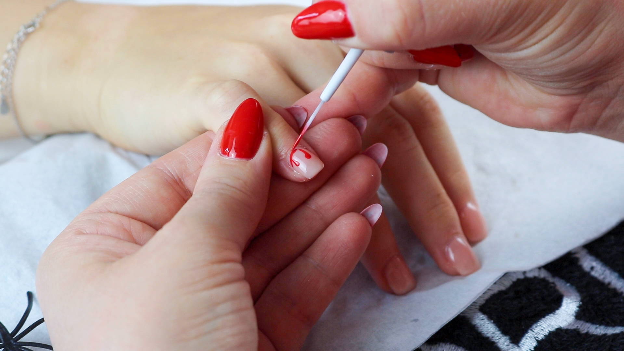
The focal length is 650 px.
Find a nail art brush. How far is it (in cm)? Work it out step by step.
Location: (332, 86)
Opposite edges: (292, 150), (357, 48)
Apparent span = sqrt((357 - 292)**2 + (150 - 48)**2) = 121 px
Real span ~ 3.3 cm
Depth = focal length * real span / apparent span = 650 * 3.3 / 121 = 17.7 cm
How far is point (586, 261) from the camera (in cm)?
21.6
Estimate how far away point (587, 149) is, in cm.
26.3
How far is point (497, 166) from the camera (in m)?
0.26
